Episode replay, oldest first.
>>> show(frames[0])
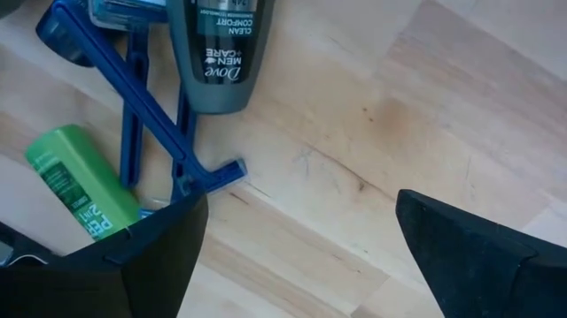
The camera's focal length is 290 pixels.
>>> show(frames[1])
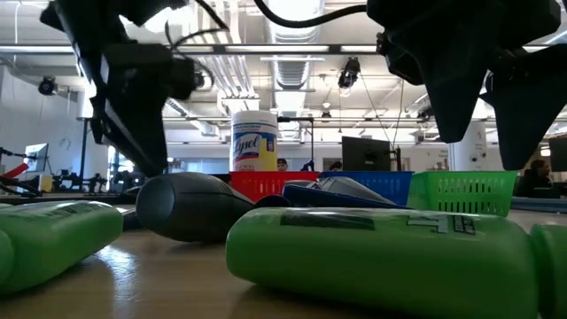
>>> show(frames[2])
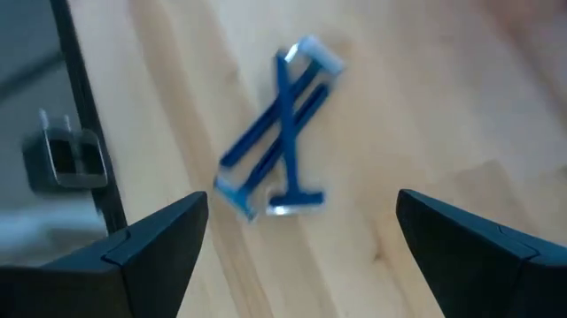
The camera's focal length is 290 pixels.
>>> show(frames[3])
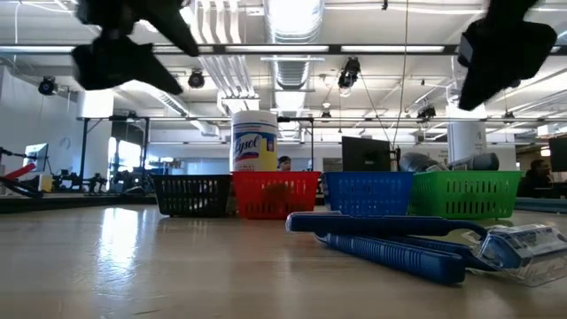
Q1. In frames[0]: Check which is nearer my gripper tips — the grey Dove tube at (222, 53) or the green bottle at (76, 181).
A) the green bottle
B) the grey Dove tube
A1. B

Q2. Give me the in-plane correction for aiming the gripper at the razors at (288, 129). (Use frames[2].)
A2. Left 0.007 m / up 0.002 m

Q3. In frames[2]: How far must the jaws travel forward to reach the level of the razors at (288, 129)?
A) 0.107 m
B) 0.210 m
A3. A

